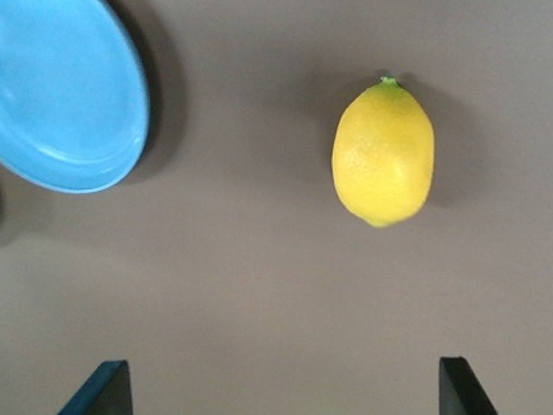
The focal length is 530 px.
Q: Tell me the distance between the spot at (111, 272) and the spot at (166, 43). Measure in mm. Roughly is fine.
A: 258 millimetres.
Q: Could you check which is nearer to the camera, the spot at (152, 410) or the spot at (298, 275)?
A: The spot at (298, 275).
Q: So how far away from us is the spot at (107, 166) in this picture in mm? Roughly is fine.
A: 440 millimetres.
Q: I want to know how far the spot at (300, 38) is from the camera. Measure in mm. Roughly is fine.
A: 335 millimetres.
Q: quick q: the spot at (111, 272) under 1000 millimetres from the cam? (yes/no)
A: Yes.
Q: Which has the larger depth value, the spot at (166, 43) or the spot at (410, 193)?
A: The spot at (166, 43).
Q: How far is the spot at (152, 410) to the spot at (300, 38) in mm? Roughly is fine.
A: 500 millimetres.
